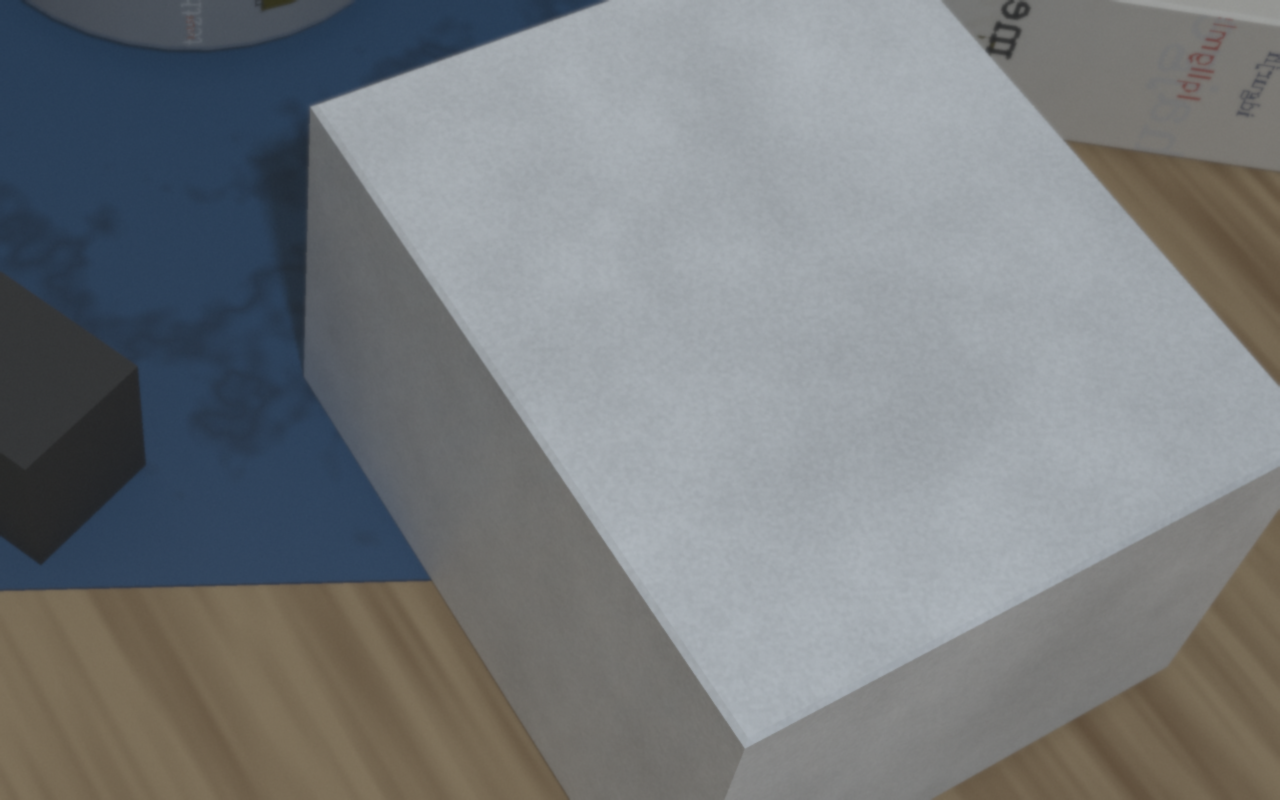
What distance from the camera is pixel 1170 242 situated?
418 mm

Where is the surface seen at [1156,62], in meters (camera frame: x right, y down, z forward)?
(0.094, -0.062, 0.408)

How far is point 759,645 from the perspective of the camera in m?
0.277

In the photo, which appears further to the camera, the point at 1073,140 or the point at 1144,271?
the point at 1073,140

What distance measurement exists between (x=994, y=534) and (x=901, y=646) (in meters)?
0.022

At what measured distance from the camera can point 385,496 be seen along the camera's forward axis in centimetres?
35.8

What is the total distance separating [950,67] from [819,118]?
0.024 meters

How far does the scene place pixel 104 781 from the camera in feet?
1.080

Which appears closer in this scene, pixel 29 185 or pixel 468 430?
pixel 468 430

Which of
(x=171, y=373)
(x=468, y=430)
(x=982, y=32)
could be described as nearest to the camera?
(x=468, y=430)

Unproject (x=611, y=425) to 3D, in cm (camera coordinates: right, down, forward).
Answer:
(-0.4, 0.3, 29.3)

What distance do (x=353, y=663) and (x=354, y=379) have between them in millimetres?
44

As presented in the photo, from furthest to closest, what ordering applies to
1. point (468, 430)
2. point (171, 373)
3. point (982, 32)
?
point (982, 32) → point (171, 373) → point (468, 430)

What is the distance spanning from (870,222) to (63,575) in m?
0.136

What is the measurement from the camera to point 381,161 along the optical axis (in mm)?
313

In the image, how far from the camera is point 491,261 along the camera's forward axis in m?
0.305

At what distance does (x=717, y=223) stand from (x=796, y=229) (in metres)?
0.011

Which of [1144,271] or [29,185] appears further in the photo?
[29,185]

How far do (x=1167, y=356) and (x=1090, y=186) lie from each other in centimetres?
3.1

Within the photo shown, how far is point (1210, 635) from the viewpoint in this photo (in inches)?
14.56

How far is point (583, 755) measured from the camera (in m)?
0.323

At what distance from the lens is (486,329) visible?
0.980 ft

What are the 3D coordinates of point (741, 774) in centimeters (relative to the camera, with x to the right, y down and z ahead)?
(1.3, 4.7, 27.7)
